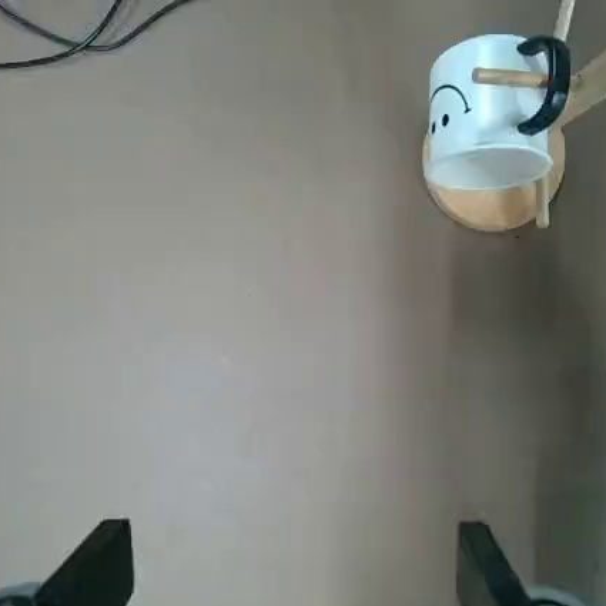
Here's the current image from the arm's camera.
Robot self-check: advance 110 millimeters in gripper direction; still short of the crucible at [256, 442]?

No crucible in view

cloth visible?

No

